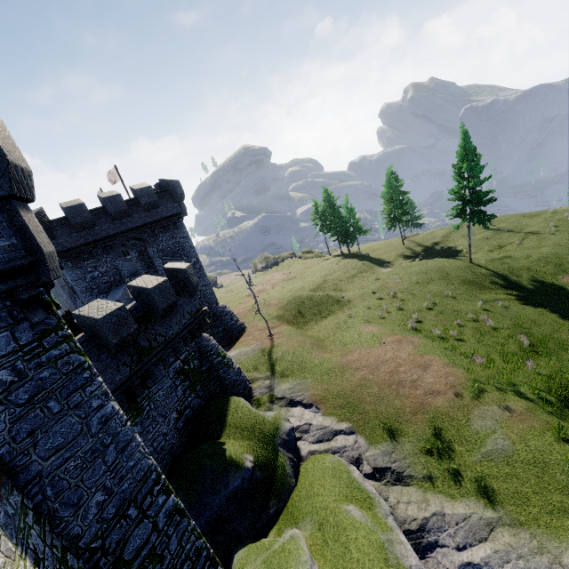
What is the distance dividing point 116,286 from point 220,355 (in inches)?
442

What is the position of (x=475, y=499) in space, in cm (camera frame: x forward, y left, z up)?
(1112, -746, -840)

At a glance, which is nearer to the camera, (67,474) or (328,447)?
(67,474)

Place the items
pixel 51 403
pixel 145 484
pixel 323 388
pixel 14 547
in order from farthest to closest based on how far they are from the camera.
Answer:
pixel 323 388 → pixel 145 484 → pixel 51 403 → pixel 14 547

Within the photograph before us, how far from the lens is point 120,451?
24.8 feet

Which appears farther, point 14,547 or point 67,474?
point 67,474

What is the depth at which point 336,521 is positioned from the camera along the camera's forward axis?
1047 centimetres

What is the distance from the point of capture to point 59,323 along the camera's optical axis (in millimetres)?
6789

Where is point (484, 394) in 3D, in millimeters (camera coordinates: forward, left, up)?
(14461, -10145, -5581)

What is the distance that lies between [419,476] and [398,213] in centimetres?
4358

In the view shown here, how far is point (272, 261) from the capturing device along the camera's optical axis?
75062 mm

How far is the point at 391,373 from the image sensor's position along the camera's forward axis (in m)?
18.0

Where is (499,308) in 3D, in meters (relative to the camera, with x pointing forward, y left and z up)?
(25.12, -18.96, -2.16)

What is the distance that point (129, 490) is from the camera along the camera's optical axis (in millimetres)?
7570

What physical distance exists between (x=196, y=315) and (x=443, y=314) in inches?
830

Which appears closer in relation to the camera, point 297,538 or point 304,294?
point 297,538

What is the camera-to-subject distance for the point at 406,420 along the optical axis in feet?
49.7

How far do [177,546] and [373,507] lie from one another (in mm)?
7210

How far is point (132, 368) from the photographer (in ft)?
43.9

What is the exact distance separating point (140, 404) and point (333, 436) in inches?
402

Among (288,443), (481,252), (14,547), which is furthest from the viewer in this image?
(481,252)

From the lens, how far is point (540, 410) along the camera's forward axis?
13.2 meters

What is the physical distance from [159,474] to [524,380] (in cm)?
1848
